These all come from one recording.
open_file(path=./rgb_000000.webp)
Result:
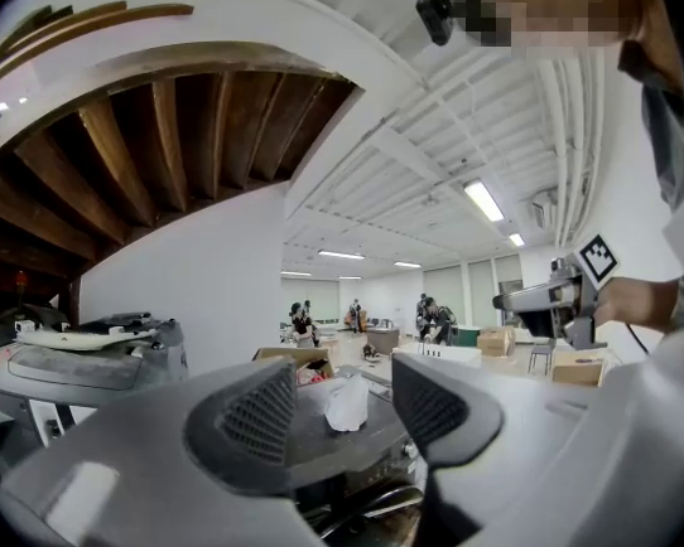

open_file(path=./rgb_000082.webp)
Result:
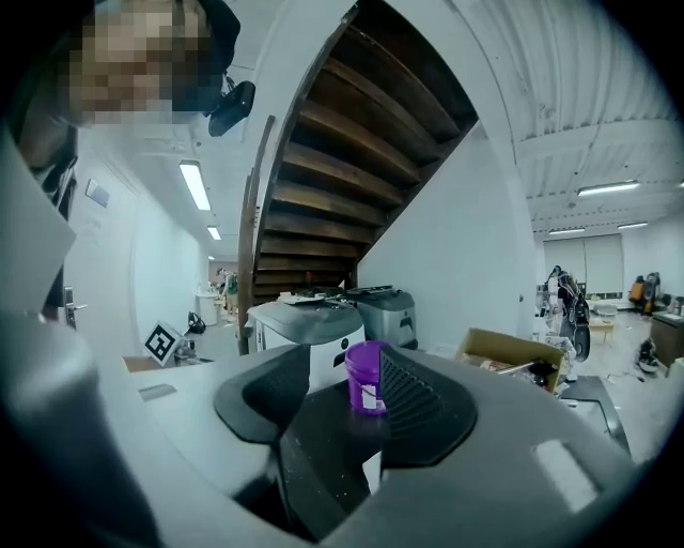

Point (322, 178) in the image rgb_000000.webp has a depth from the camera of 1.6 m.
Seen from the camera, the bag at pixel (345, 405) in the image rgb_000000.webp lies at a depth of 0.5 m.
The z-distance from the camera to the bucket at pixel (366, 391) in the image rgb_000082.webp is 0.4 m.
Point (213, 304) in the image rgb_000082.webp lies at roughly 3.4 m from the camera.
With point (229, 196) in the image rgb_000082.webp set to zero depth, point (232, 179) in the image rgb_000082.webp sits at -0.4 m.
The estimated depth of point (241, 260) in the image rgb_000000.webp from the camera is 1.5 m.
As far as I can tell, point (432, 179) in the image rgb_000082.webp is 1.2 m from the camera.
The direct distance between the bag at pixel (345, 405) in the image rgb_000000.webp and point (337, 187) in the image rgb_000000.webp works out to 2.2 m.
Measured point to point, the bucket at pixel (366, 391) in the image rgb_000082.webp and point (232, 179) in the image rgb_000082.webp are 2.7 m apart.
